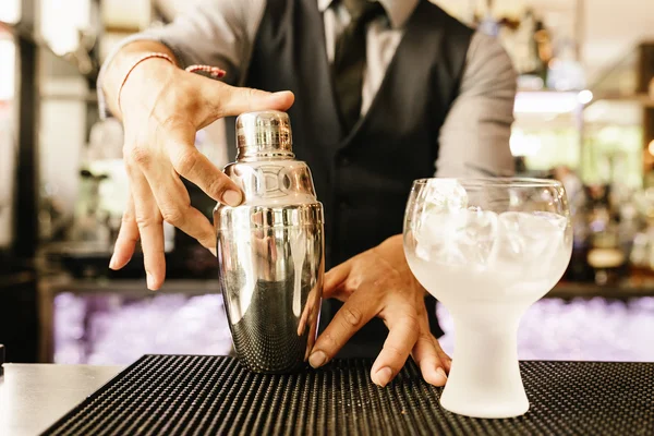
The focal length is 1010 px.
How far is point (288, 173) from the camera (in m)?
0.820
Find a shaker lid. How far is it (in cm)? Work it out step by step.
Location: (264, 135)
Edges: (237, 136), (291, 133)
Span in the image = √((291 - 237)² + (136 - 133)²) = 54 px
Physical span ≈ 4.5 cm
Depth = focal length · physical span / span in the image = 1010 · 4.5 / 54 = 84.2 cm
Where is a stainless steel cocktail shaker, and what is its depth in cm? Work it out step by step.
Location: (270, 249)
Edges: (266, 111), (275, 371)
Span in the image = √((275 - 266)² + (371 - 111)²) = 260 px
Physical span ≈ 21.3 cm
Depth = focal length · physical span / span in the image = 1010 · 21.3 / 260 = 82.7 cm
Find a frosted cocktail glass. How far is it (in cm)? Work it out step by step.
Location: (487, 276)
Edges: (485, 415), (487, 180)
Span in the image = √((487 - 485)² + (415 - 180)²) = 235 px
Physical span ≈ 17.5 cm
Depth = focal length · physical span / span in the image = 1010 · 17.5 / 235 = 75.2 cm
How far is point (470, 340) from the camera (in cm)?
76.6
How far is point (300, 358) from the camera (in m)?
0.847
